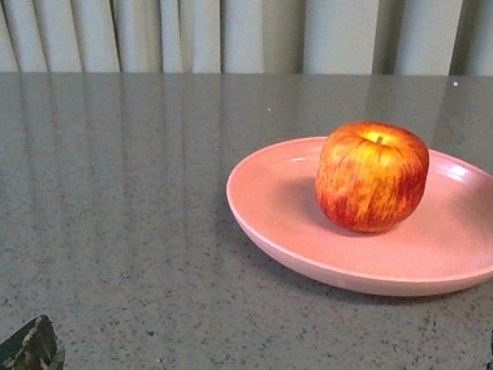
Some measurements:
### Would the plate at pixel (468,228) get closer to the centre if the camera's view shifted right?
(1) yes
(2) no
(1) yes

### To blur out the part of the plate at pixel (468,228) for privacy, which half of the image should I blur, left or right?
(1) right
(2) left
(1) right

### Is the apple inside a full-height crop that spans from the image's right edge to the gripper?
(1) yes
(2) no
(1) yes

